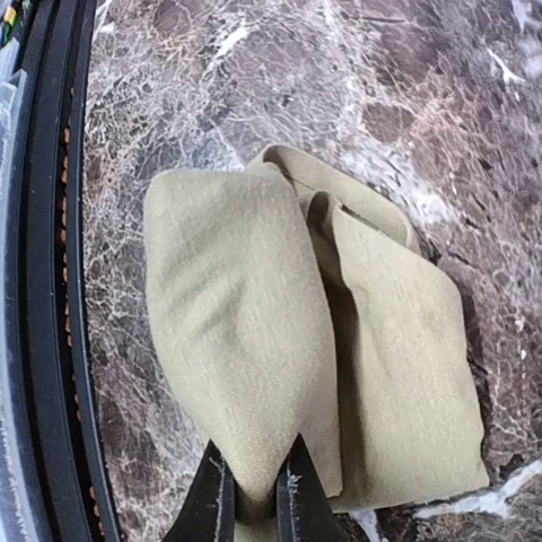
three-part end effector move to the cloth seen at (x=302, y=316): Right 10 mm, up 43 mm, forward 8 mm
